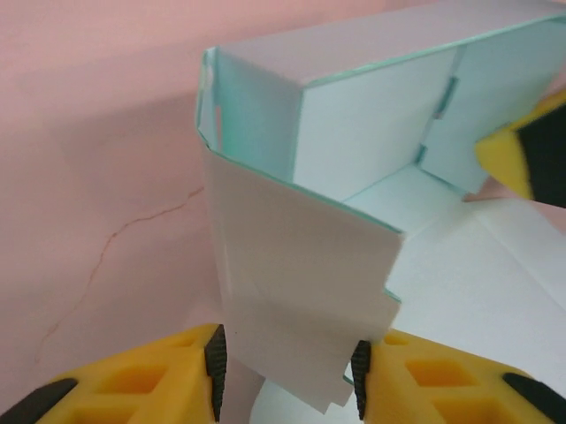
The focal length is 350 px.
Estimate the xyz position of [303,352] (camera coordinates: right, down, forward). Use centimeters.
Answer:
(0.6, 4.0, 9.9)

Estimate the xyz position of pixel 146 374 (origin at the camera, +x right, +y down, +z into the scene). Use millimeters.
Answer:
(-29, 34, 72)

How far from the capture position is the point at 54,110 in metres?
0.211

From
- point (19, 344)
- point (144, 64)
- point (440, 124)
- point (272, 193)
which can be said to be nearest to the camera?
point (272, 193)

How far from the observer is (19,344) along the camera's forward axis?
150mm

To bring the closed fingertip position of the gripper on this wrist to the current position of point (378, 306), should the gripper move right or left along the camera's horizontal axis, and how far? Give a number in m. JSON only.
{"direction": "right", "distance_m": 0.018}

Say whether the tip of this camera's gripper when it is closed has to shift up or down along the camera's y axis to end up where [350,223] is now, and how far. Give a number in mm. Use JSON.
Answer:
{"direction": "up", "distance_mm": 33}

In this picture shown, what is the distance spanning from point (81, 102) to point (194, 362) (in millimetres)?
207

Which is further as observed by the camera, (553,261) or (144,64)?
(144,64)

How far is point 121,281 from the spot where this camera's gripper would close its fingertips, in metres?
0.110

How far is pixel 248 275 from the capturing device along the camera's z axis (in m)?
0.089

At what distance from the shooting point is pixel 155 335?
0.159m

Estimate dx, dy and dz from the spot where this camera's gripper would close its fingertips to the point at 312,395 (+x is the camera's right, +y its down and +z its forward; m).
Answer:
(0.008, 0.027, 0.023)

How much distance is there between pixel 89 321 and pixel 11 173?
0.097 meters

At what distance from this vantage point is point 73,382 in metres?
0.063

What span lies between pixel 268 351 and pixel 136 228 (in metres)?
0.108

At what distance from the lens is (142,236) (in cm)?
18.0

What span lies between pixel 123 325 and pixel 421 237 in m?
0.164

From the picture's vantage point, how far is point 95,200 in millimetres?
187

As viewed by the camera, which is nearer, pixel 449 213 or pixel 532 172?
pixel 532 172

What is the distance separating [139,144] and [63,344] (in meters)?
0.114

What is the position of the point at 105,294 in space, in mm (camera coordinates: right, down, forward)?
(-85, 40, 164)

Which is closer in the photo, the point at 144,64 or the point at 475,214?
the point at 475,214

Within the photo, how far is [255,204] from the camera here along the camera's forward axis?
0.238 ft

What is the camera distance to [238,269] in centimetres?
9.0

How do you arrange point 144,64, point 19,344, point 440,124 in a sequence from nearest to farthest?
point 19,344
point 440,124
point 144,64

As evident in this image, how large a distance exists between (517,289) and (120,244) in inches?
8.54
